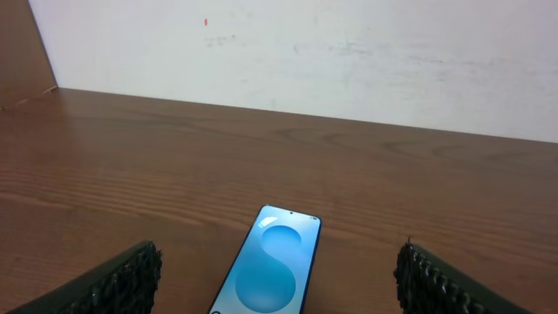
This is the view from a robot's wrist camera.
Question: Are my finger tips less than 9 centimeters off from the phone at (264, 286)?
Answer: no

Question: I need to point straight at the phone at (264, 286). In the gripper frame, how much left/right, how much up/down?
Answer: left by 1.4 centimeters and down by 14.8 centimeters

